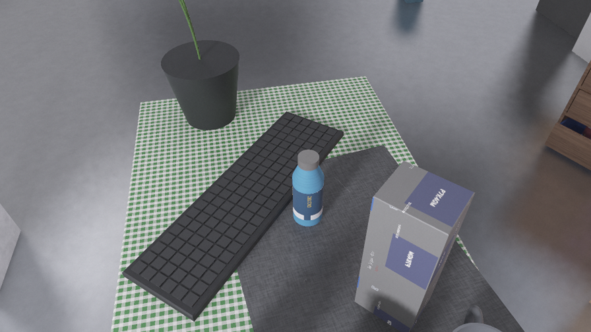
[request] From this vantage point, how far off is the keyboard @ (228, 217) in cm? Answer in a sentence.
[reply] The camera is separated from the keyboard @ (228, 217) by 64.4 cm.
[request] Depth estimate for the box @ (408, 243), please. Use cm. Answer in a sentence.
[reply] The box @ (408, 243) has a depth from the camera of 41.9 cm.
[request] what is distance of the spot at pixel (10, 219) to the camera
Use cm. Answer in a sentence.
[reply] In this image, the depth of the spot at pixel (10, 219) is roughly 174.8 cm.
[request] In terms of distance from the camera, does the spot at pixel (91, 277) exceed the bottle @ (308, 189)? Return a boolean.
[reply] true
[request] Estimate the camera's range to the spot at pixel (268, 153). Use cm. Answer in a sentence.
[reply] Relative to the camera, the spot at pixel (268, 153) sits at a depth of 74.9 cm.
